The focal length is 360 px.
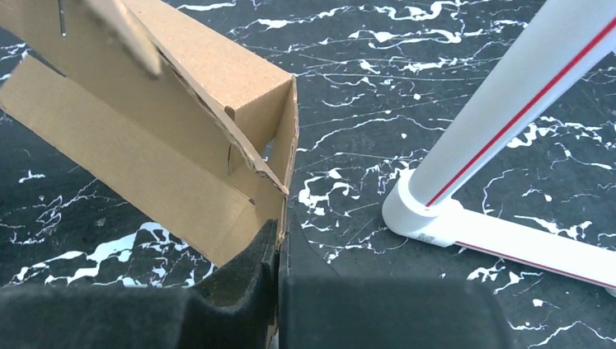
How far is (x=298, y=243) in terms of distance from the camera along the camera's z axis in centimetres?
11.0

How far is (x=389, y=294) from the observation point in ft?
0.107

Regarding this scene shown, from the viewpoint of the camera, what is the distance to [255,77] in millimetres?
169

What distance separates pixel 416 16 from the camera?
1.274 feet

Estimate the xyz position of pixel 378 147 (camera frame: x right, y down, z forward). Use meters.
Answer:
(0.057, -0.022, 0.295)

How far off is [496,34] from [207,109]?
14.62 inches

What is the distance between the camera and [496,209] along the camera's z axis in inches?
11.03

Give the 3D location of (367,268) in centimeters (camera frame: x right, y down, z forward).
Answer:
(4.0, 6.4, 24.3)

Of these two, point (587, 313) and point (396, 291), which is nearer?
point (396, 291)

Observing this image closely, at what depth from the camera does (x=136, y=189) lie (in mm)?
183

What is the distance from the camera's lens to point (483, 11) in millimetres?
410

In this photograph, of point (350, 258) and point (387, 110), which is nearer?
point (350, 258)

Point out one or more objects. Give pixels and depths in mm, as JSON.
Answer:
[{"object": "folded walls", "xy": [155, 140], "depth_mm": 183}]

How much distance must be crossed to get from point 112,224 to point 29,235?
51 millimetres

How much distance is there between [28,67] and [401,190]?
23.1 centimetres

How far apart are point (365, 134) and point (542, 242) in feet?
0.485

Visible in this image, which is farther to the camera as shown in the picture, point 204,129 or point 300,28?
point 300,28

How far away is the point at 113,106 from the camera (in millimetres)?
189
